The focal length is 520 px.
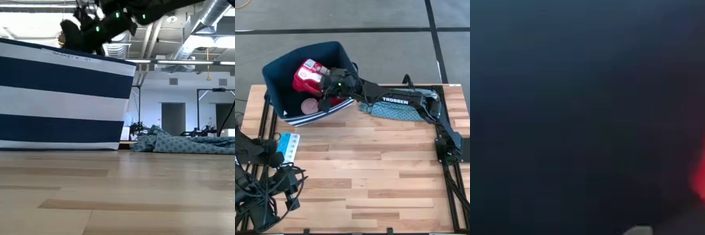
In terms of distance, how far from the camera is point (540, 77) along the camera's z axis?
272 millimetres

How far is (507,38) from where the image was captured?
25.6 cm

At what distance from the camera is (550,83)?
27.6cm

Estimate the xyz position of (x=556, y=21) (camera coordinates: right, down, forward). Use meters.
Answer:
(-0.014, -0.046, 0.265)

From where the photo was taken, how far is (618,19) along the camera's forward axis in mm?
282

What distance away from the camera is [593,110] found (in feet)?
0.98

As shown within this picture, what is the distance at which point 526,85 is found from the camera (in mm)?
270

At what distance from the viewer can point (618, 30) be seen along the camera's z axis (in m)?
0.28

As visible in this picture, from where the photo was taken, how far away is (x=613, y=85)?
11.69 inches

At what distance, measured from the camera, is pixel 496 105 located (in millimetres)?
266

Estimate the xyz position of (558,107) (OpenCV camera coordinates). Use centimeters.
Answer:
(-1.4, -0.5, 28.4)
